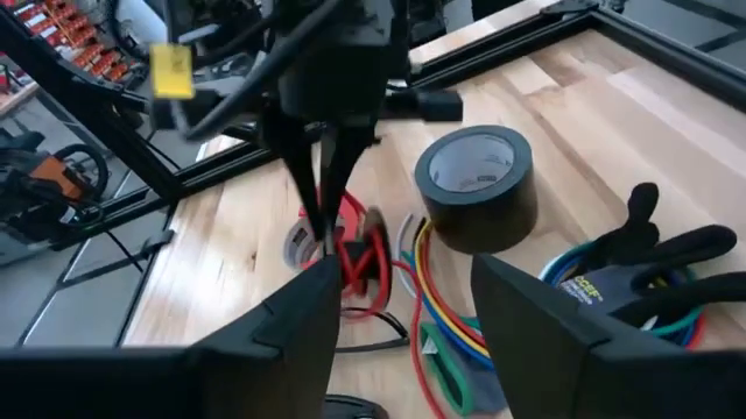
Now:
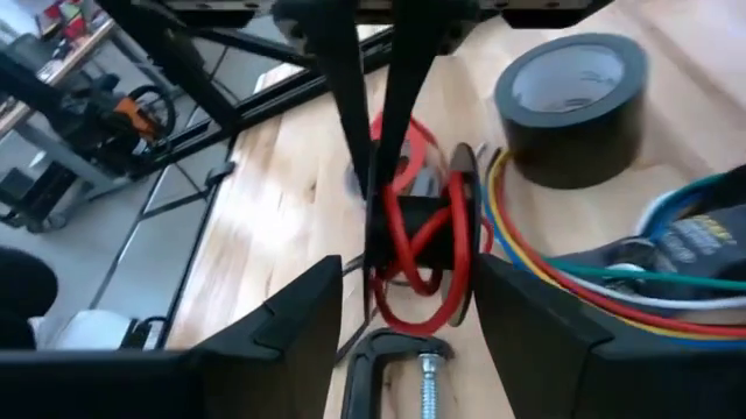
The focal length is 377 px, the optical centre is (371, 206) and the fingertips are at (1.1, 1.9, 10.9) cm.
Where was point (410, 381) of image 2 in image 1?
out of view
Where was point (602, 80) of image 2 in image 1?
[501, 162]
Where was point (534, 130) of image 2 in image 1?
[449, 207]
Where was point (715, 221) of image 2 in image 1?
[587, 282]
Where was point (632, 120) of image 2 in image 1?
[525, 196]
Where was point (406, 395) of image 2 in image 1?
out of view
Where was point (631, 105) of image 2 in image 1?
[522, 185]
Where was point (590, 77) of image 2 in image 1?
[492, 159]
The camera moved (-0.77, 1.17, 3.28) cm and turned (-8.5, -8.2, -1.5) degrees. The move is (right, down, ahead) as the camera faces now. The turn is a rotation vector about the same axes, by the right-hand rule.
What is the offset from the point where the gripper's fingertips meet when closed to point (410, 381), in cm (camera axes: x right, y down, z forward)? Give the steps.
Match in image 1: out of view, so can't triangulate
Depth by eye ≈ 27.7 cm
Right of the camera = (x − centre x) × depth ÷ focal length = (410 − 371) × 27.7 ÷ 377 = 2.9 cm
Down from the camera = (y − centre y) × depth ÷ focal length = (381 − 206) × 27.7 ÷ 377 = 12.9 cm
Offset = (right, down, depth) − fingertips = (2.9, 12.9, 27.7) − (1.1, 1.9, 10.9) = (1.8, 11.0, 16.8) cm
Between the fingers? no
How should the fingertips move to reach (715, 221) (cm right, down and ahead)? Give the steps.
Match in image 1: (587, 282)
Lens distortion: small
With the camera's turn undone = (587, 282) rotated by (8.5, 8.2, 1.5) degrees = (658, 236)
Parallax in x = 658 − 715 = -57 px
Pixels from centre = 658 − 371 = 287 px
Depth = (focal length × move right − pixels from centre × move ahead) ÷ parallax = (377 × (-0.77) − 287 × 3.28) ÷ (-57) = (-290.29 − 941.36) ÷ (-57) = -1231.65 ÷ (-57) = 21.6 cm
Right of the camera ≈ 20.0 cm
Down from the camera ≈ 0.9 cm
Offset = (right, down, depth) − fingertips = (20.0, 0.9, 21.6) − (1.1, 1.9, 10.9) = (18.9, -1.0, 10.7) cm
Between the fingers? no
